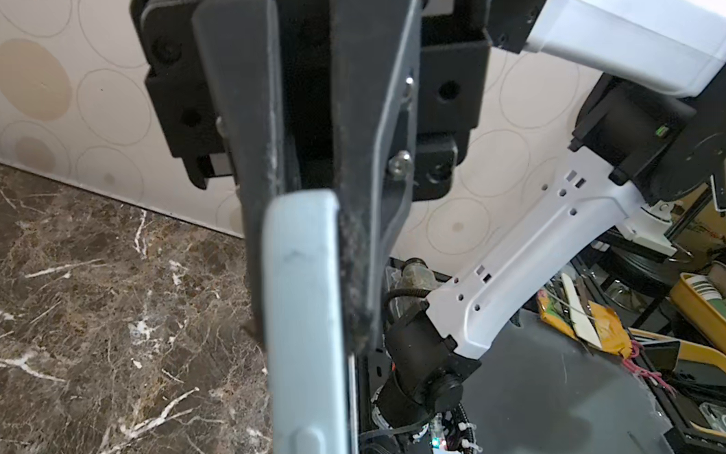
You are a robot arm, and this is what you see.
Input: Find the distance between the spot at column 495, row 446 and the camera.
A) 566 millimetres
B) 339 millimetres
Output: A
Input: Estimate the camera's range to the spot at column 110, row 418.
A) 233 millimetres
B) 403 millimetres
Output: B
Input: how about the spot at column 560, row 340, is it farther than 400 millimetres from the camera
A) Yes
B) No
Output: A
